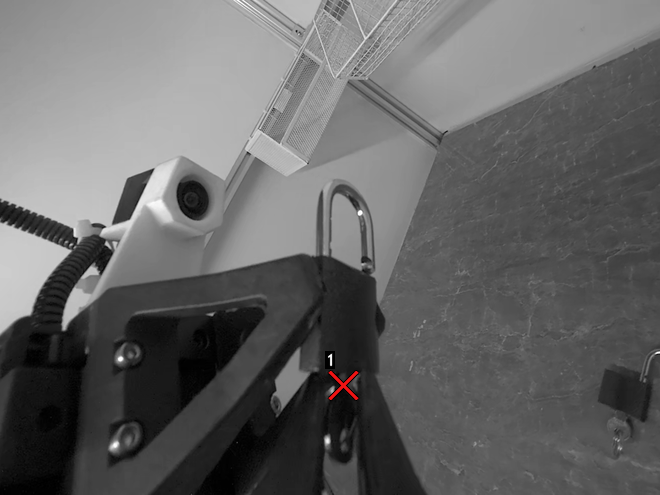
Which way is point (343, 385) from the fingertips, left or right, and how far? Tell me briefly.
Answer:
About 0.2 centimetres right, I think.
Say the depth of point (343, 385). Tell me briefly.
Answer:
9.1 centimetres, roughly.
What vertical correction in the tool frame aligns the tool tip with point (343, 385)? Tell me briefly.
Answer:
0.5 centimetres up relative to the gripper axis.
